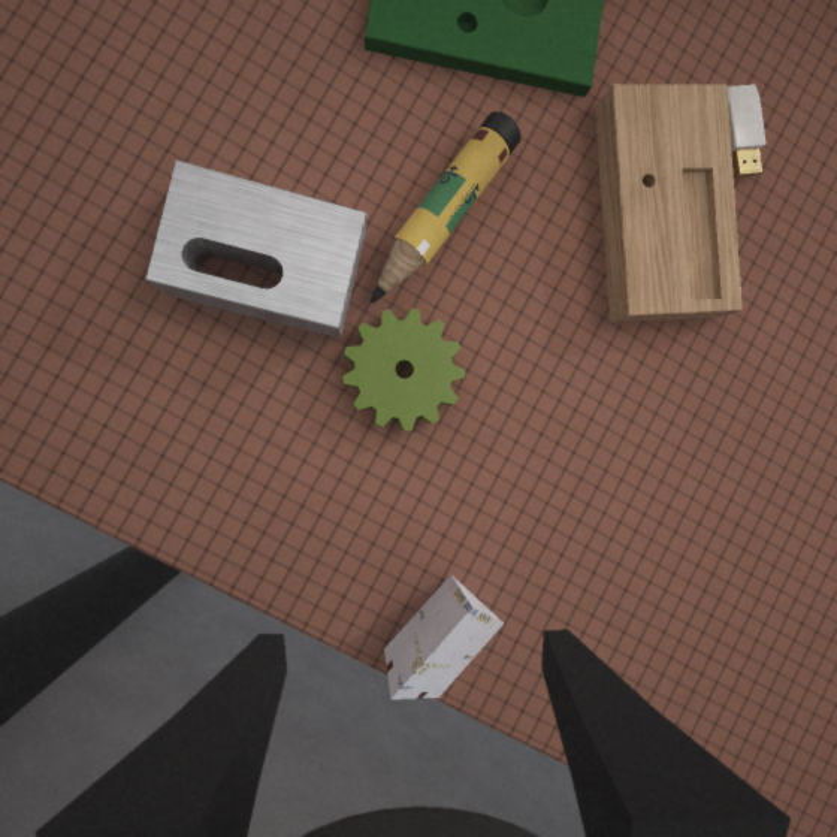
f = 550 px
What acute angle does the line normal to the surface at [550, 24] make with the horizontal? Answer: Roughly 90 degrees
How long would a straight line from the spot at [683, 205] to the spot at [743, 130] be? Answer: Roughly 5.5 centimeters
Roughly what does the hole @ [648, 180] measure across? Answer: Roughly 0.6 centimeters
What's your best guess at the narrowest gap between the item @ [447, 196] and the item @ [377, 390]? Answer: Roughly 0.5 centimeters
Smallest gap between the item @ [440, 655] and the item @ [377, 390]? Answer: Roughly 6.9 centimeters
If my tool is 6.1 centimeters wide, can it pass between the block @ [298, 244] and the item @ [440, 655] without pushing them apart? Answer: Yes
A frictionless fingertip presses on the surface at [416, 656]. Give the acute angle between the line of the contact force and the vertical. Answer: Roughly 89 degrees
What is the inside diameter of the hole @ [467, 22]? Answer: Roughly 0.9 centimeters
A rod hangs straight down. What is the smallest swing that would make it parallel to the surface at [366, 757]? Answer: Roughly 0 degrees
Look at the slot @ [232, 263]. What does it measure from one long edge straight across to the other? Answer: Roughly 1.4 centimeters
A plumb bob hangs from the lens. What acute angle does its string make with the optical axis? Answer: Roughly 7 degrees
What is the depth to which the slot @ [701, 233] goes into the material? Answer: Roughly 0.5 centimeters
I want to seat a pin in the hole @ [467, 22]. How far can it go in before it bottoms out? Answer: Roughly 0.6 centimeters
